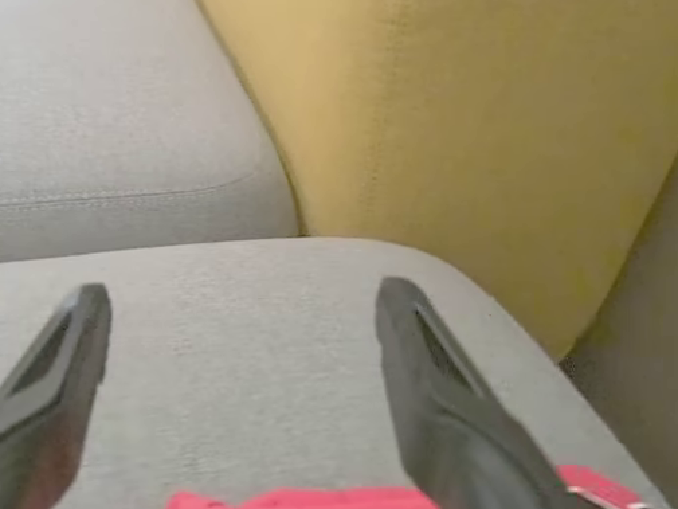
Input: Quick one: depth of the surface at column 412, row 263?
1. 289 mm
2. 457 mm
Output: 2.
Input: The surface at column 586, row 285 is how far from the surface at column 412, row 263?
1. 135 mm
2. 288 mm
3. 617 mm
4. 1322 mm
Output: 2.
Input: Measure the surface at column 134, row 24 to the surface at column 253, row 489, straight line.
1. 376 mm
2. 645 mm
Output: 2.
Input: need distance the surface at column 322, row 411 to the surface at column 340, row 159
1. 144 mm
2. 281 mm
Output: 2.
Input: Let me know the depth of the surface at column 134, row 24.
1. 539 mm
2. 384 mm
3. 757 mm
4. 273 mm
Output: 3.
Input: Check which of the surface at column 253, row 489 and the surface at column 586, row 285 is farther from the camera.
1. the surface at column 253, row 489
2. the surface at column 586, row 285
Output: 2.
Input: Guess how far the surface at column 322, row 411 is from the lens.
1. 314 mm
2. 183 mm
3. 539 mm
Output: 1.
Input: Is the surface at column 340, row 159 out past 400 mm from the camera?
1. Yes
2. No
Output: 1.
